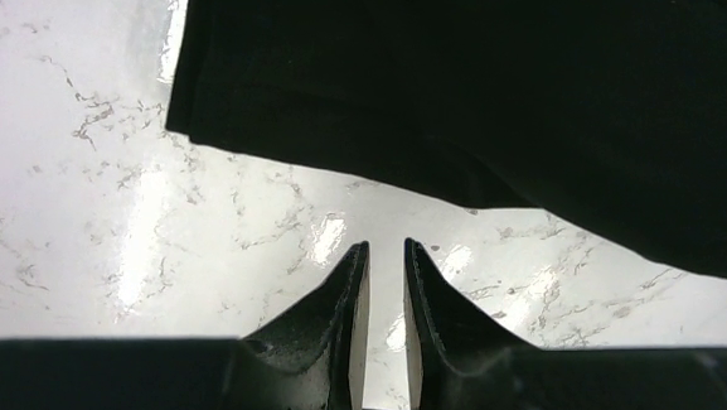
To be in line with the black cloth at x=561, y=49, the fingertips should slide 2.9 inches right.
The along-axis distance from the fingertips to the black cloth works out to 3.8 inches.
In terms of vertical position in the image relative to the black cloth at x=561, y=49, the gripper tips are further down.
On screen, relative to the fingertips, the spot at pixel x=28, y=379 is lower.
